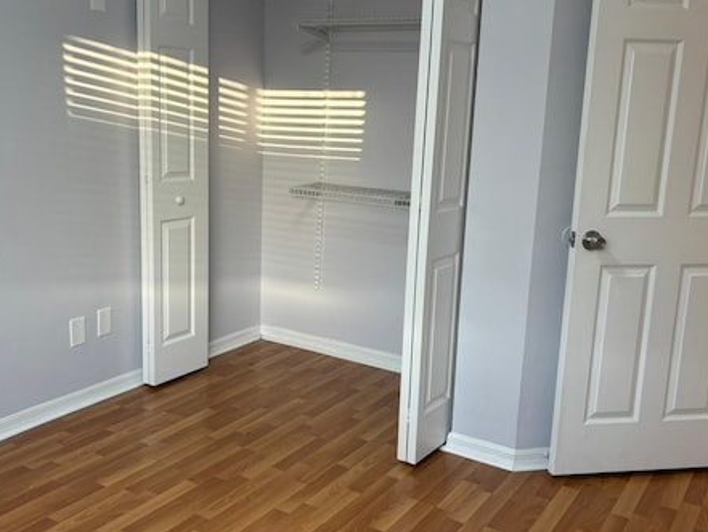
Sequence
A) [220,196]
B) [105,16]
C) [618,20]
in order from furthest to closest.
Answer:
[220,196] → [105,16] → [618,20]

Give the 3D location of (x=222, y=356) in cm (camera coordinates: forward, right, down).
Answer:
(408, -74, 50)

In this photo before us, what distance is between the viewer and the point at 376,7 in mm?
3752

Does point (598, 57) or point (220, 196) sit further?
point (220, 196)

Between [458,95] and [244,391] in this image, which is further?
[244,391]

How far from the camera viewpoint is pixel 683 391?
2.94 metres

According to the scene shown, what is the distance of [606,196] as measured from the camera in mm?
2702

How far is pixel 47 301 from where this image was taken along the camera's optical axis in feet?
10.0

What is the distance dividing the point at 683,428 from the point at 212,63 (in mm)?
2733

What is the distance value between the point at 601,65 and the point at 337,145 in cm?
168

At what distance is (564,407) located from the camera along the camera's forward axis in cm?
286

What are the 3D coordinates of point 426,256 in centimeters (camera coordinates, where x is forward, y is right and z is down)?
(274, 26, -4)

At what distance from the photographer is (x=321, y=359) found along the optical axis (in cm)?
411

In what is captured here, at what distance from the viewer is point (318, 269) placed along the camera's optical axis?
4154 mm

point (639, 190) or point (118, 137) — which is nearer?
point (639, 190)

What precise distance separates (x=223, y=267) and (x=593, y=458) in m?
2.14

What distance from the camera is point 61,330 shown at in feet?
10.3

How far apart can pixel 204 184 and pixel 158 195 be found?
338mm

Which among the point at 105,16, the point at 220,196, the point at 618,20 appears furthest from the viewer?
the point at 220,196

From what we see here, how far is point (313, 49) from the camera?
3.96 meters

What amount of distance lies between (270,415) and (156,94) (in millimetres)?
1561

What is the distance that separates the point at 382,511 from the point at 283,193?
6.90ft

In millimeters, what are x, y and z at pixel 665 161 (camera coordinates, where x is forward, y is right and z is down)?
(2714, 1111, -375)
